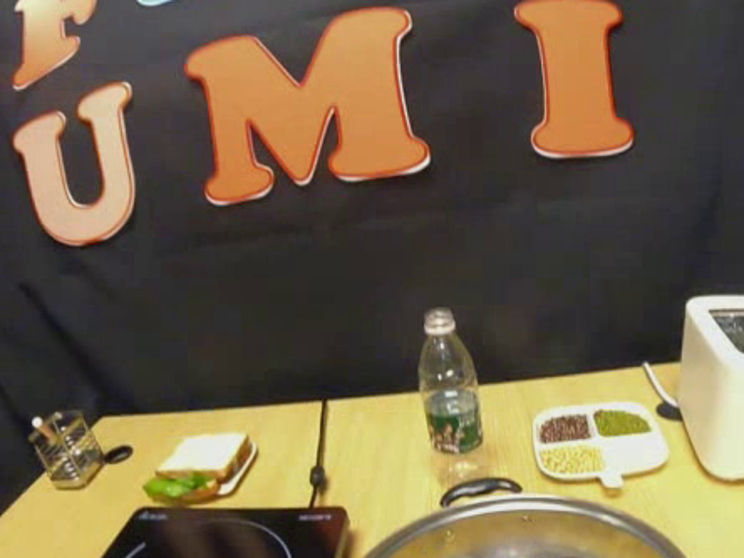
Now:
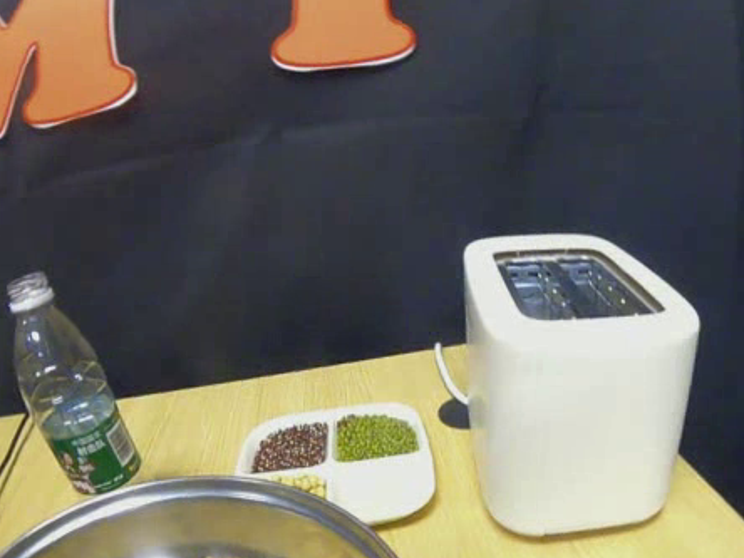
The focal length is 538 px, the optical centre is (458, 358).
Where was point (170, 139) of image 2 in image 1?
[450, 200]
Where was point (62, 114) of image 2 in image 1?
[366, 172]
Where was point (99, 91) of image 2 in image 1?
[398, 157]
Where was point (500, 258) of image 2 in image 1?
[712, 313]
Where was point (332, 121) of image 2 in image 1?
[577, 196]
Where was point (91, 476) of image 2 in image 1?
[460, 440]
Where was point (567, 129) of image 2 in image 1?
[740, 203]
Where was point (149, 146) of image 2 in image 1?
[434, 204]
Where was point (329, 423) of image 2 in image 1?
[587, 414]
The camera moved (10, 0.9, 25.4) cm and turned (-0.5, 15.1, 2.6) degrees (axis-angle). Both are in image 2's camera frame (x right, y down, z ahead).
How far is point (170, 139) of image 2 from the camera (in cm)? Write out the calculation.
In image 1: (450, 200)
Lens distortion: too large to triangulate
Depth: about 48.0 cm
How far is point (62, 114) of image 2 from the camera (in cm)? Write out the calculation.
In image 1: (366, 172)
Lens distortion: too large to triangulate
Depth: about 41.2 cm
